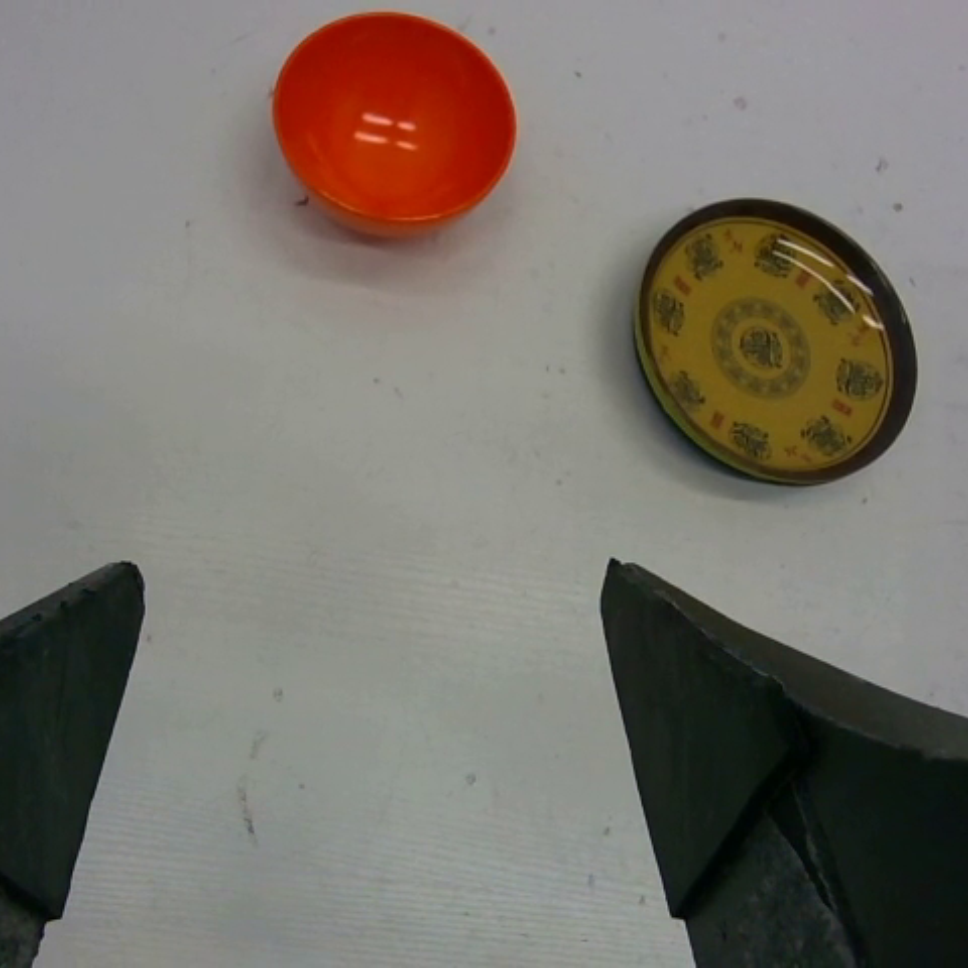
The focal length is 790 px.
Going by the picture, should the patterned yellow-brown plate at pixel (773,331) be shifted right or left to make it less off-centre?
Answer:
Left.
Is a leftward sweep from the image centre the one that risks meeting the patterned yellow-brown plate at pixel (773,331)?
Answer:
No.
